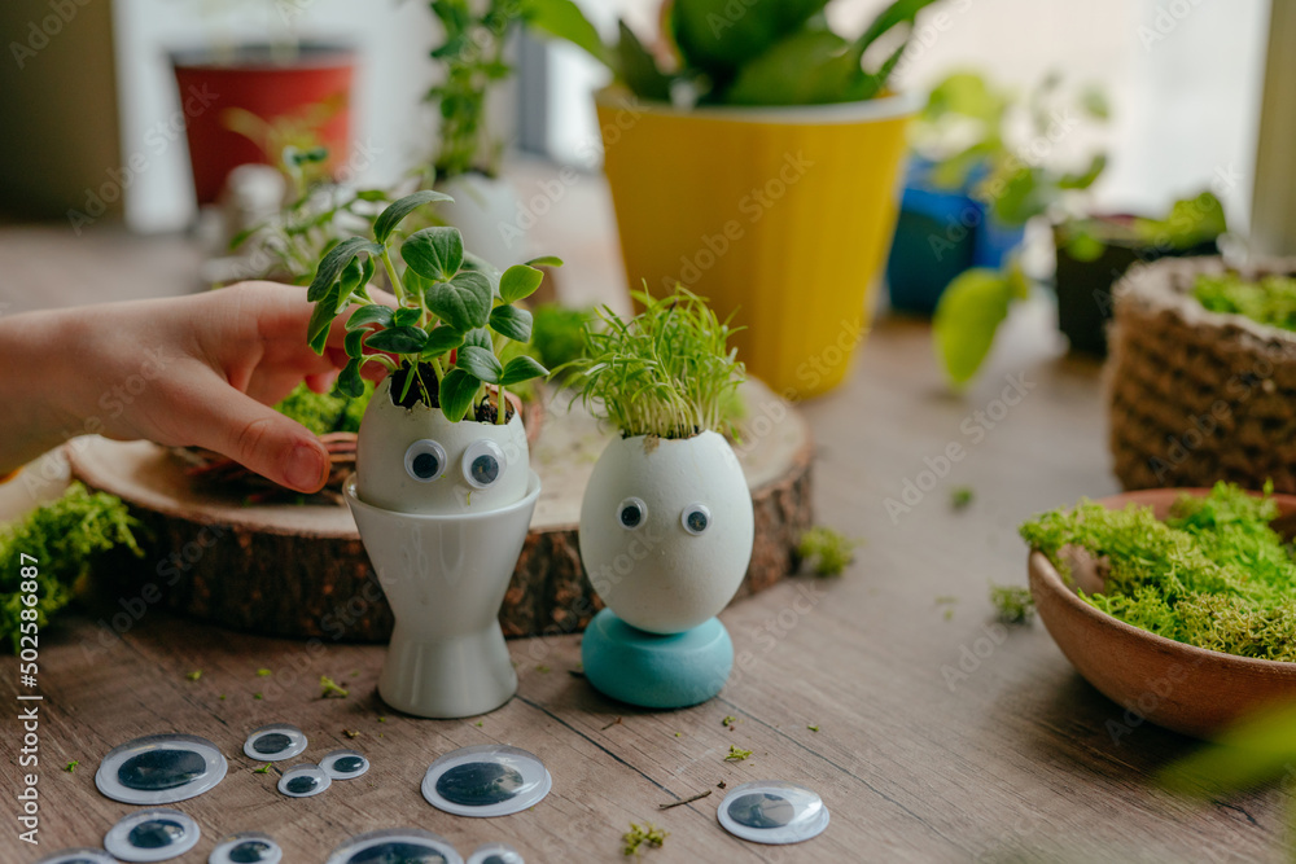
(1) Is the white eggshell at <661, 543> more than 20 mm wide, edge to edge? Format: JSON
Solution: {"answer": true}
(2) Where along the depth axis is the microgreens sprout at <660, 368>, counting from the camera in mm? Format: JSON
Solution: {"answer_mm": 484}
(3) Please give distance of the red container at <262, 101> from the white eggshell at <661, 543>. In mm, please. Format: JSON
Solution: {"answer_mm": 590}
